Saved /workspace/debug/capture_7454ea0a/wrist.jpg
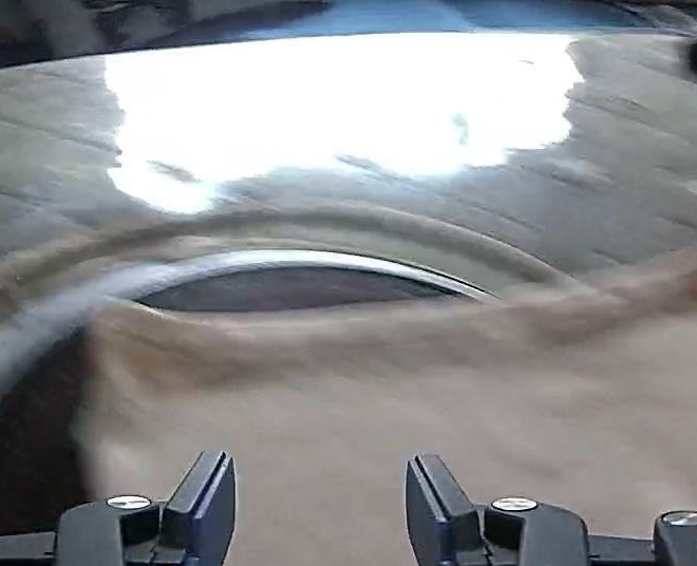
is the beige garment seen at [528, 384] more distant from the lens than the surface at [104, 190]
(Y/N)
N.
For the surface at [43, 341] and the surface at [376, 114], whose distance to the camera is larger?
The surface at [376, 114].
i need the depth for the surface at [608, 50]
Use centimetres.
55.3 cm.
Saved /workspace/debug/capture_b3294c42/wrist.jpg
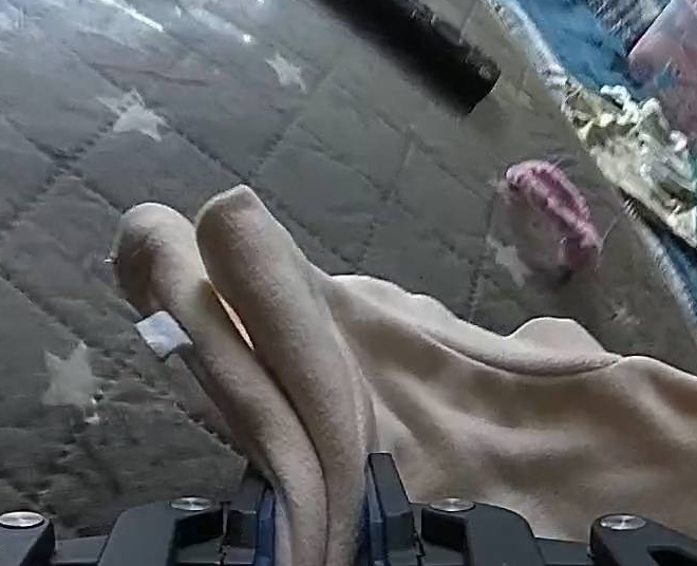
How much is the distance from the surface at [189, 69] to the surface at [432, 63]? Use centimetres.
18.4 cm.
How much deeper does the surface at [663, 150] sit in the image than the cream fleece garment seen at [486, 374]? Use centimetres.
125.1 cm.
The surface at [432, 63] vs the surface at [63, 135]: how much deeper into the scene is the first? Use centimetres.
19.6 cm.
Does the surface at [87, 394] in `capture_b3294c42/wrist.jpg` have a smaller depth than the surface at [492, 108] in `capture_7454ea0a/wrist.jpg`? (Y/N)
Y.
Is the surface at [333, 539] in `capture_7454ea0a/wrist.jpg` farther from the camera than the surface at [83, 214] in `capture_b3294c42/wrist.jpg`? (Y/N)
N.
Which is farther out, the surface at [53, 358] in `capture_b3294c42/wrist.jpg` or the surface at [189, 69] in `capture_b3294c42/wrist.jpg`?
The surface at [189, 69] in `capture_b3294c42/wrist.jpg`.
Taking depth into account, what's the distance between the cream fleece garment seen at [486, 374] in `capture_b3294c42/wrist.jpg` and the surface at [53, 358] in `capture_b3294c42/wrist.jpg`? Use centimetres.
12.6 cm.
